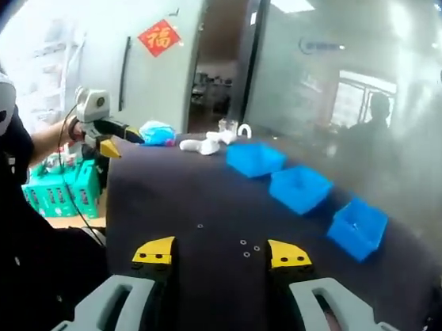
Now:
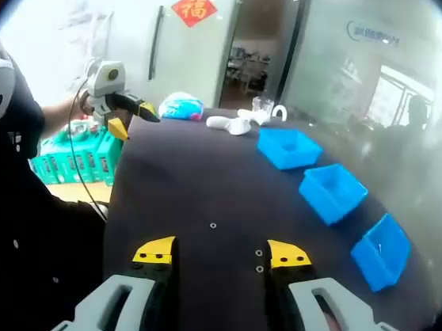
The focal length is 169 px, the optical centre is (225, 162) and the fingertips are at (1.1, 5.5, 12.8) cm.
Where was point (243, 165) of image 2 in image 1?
[217, 178]
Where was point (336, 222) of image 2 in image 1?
[308, 212]
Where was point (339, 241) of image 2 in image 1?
[314, 227]
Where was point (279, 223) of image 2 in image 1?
[258, 220]
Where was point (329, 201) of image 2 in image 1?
[298, 196]
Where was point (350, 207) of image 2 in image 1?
[319, 198]
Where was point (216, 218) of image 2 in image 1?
[202, 221]
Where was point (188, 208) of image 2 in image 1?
[177, 215]
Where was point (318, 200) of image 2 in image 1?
[288, 197]
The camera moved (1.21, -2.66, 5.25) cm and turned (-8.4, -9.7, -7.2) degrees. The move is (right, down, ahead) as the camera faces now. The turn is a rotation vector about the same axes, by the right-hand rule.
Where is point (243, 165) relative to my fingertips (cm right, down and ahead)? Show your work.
In image 1: (217, 178)
Lens distortion: small
Corrected for the turn = (217, 178) rotated by (8.4, 9.7, 7.2) degrees = (245, 154)
Shift in y = 154 − 165 = -11 px
Pixels from centre = 154 − 162 = -8 px
Depth = (focal length × move down − pixels from centre × move ahead) ÷ shift = (169 × (-2.66) − (-8) × 5.25) ÷ (-11) = (-449.54 − (-42)) ÷ (-11) = -407.54 ÷ (-11) = 37.0 cm
Right of the camera = (x − centre x) × depth ÷ focal length = (243 − 225) × 37.0 ÷ 169 = 3.9 cm
Down from the camera = (y − centre y) × depth ÷ focal length = (165 − 162) × 37.0 ÷ 169 = 0.7 cm
Offset = (right, down, depth) − fingertips = (3.9, 0.7, 37.0) − (1.1, 5.5, 12.8) = (2.8, -4.8, 24.2) cm
Between the fingers? no
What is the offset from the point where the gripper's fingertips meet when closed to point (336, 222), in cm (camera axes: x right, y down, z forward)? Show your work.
In image 1: (308, 212)
Lens distortion: too large to triangulate
Estimated depth ≈ 27.2 cm
Right of the camera ≈ 22.5 cm
Down from the camera ≈ 12.3 cm
Offset = (right, down, depth) − fingertips = (22.5, 12.3, 27.2) − (1.1, 5.5, 12.8) = (21.4, 6.8, 14.4) cm
Between the fingers? no
